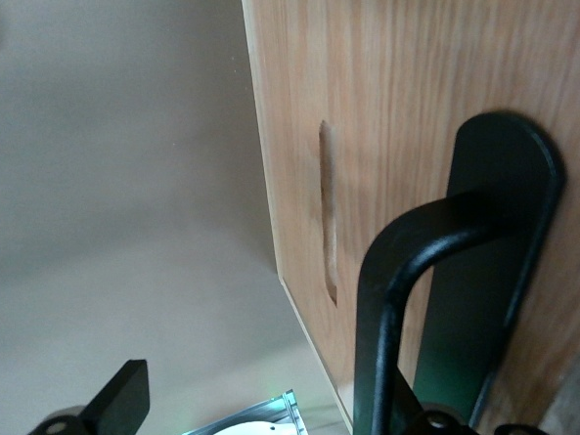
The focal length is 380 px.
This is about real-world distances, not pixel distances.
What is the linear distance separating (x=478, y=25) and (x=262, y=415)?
23.19 inches

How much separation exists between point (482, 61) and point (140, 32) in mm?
259

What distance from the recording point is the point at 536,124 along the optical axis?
0.079 m

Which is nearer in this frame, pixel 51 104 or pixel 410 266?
pixel 410 266

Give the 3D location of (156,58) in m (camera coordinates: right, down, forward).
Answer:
(-0.100, -0.120, 0.285)

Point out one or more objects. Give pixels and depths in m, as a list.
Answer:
- long black bar handle (401,252): 0.090 m
- top drawer (409,111): 0.122 m

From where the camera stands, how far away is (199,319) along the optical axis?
0.427 metres

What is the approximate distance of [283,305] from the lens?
458 millimetres

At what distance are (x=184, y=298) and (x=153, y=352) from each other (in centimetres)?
8.4

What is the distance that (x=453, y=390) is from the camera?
12.9cm

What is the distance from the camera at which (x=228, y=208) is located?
36.8cm

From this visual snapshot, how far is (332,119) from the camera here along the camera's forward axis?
184 millimetres

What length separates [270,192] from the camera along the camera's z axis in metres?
0.362

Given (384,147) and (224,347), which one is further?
(224,347)

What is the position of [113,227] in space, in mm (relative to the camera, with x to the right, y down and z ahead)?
(-159, 9, 340)

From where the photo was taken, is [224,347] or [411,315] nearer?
[411,315]

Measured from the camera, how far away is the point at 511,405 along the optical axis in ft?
0.353

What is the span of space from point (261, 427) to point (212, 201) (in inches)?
15.02
